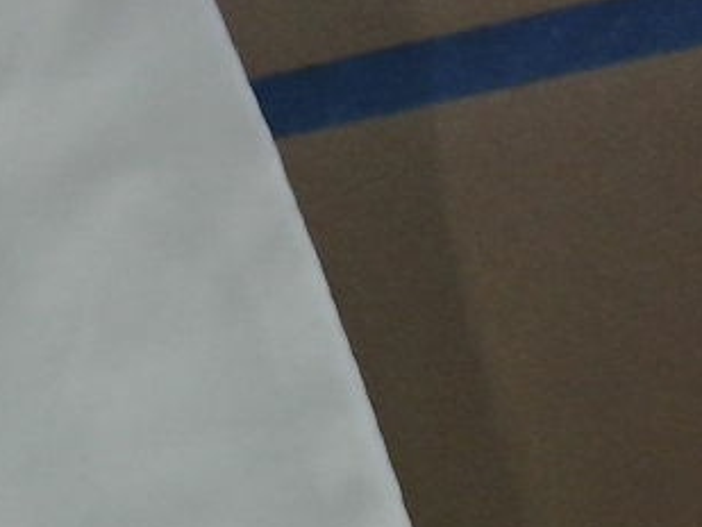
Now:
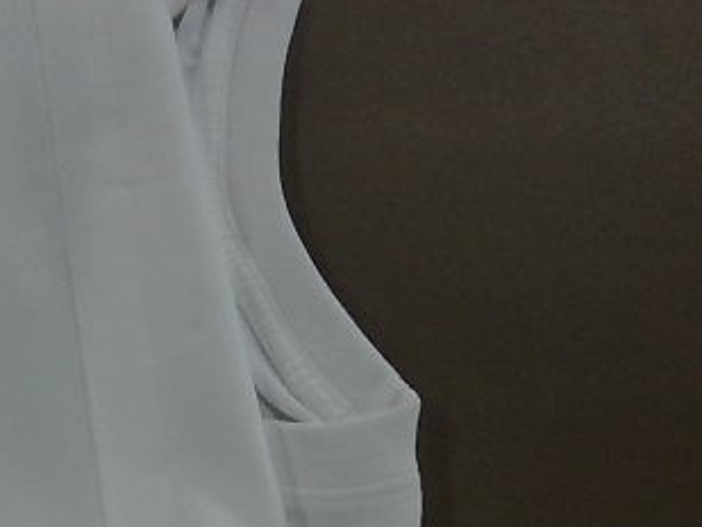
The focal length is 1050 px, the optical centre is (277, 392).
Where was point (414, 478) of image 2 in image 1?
out of view
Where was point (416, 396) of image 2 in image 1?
out of view
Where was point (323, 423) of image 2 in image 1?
out of view
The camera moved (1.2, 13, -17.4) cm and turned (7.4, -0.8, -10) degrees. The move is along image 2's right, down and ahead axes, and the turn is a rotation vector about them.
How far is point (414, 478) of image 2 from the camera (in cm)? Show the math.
Match in image 1: out of view, so can't triangulate
Depth by eye ≈ 31.2 cm
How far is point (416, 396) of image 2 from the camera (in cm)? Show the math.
Match in image 1: out of view, so can't triangulate
Depth by eye ≈ 31.5 cm
